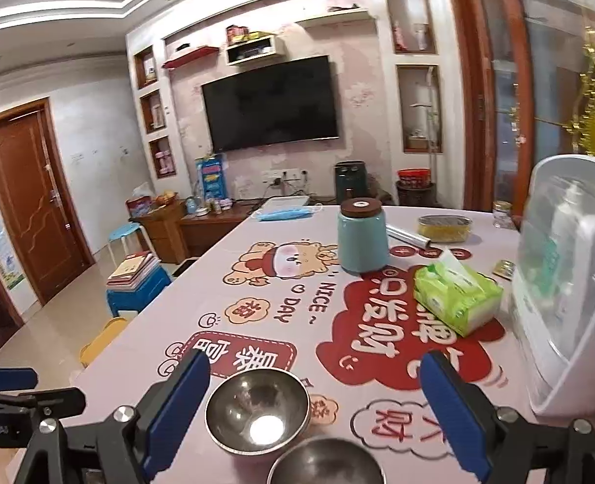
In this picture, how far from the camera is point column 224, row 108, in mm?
About 2251 millimetres.
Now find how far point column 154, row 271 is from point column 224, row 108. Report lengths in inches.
I'd say 59.5 inches.
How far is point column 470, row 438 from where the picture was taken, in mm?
Depth: 63 millimetres.
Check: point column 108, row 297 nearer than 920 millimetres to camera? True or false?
false
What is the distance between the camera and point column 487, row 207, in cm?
Point column 487, row 207 sits about 116.1 centimetres away.
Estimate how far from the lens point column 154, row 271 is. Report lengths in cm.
139.8 centimetres or so.
